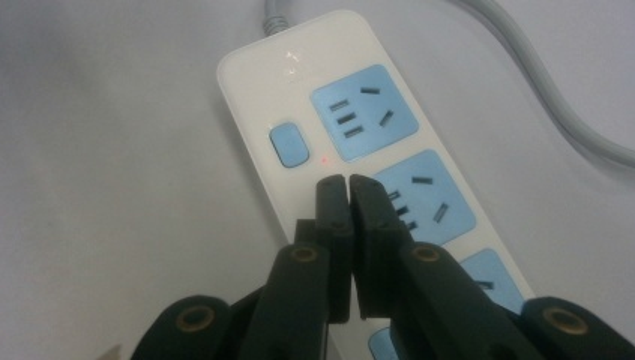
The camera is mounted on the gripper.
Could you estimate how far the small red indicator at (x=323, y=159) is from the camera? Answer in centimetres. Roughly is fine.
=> 13 centimeters.
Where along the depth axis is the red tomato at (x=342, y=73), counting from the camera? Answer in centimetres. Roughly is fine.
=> I can't see the red tomato here.
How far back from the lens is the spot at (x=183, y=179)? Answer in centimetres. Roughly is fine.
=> 15 centimeters.
